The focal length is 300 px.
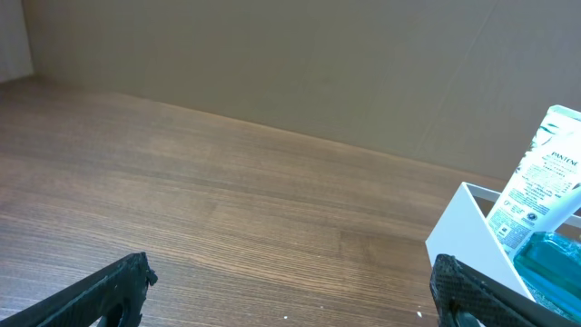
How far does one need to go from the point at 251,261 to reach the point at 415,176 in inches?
15.51

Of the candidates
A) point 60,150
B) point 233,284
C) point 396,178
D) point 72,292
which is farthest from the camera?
point 396,178

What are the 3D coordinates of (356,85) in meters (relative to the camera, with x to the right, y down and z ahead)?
(0.128, -0.154, 0.577)

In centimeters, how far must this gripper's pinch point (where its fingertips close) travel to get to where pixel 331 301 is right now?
22.8

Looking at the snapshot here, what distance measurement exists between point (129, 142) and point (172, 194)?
0.15 metres

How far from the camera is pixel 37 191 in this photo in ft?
1.10

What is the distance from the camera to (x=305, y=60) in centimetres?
56.1

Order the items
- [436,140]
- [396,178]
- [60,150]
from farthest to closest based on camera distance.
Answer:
[436,140] > [396,178] > [60,150]

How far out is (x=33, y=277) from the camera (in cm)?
25.0

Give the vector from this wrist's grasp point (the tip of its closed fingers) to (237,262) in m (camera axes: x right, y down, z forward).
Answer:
(-0.055, 0.069, 0.214)

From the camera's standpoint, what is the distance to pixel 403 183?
1.765 ft

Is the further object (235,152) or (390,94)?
(390,94)

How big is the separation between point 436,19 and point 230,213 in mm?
472

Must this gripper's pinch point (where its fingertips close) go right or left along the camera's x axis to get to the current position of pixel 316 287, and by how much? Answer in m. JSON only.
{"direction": "right", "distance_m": 0.027}

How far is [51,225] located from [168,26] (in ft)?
1.34

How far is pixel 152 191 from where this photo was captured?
1.238 feet

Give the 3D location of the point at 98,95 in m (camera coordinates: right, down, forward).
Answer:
(-0.387, -0.138, 0.587)

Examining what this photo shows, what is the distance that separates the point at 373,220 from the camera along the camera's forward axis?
42.3 centimetres

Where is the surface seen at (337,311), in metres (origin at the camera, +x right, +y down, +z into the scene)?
(0.045, 0.143, 0.285)

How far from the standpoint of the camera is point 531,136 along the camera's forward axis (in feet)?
1.96

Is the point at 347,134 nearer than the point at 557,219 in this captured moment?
No

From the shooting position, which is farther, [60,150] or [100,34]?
[100,34]

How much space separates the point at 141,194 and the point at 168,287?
0.14 meters

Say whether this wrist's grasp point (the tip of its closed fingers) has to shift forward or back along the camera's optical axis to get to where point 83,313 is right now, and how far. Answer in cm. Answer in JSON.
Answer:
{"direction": "back", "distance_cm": 2.8}

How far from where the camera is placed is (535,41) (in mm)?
509

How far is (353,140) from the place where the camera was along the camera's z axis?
2.088 ft

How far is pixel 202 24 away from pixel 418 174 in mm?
502
